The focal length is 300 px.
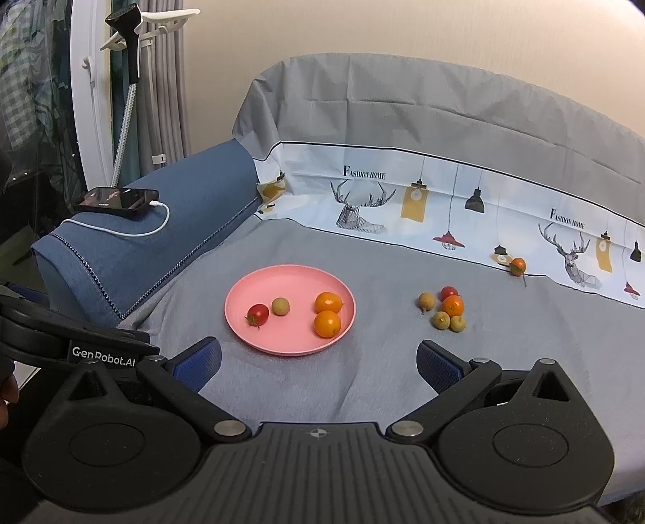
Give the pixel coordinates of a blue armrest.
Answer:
[141,246]

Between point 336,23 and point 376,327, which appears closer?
point 376,327

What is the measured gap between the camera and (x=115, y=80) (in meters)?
0.691

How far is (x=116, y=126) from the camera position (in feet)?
2.562

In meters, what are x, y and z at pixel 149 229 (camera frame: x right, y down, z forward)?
(-0.262, -0.063, 0.410)

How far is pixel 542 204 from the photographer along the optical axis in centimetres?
64.3

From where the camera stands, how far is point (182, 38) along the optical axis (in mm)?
824

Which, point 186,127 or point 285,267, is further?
point 186,127

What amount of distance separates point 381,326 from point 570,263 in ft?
1.928

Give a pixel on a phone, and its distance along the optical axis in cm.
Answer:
(117, 201), 40.3 cm

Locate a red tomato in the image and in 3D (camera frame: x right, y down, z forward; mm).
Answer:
(258, 313), at (-88, 63, 424)

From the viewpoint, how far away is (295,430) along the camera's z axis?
0.188 ft

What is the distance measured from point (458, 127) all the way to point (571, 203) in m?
0.391

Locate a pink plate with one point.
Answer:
(281,338)

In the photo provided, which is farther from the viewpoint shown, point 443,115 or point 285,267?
point 443,115

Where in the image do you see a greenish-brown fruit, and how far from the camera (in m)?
[281,306], 0.445 m

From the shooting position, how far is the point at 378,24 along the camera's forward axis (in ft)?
2.190

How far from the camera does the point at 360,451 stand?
2.01 inches

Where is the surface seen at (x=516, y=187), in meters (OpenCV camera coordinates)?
(0.521, -0.219, 0.657)

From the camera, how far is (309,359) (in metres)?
0.391

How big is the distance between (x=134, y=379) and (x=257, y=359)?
318mm

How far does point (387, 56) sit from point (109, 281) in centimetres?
79.8

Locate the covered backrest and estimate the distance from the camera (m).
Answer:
[443,133], 0.655 m
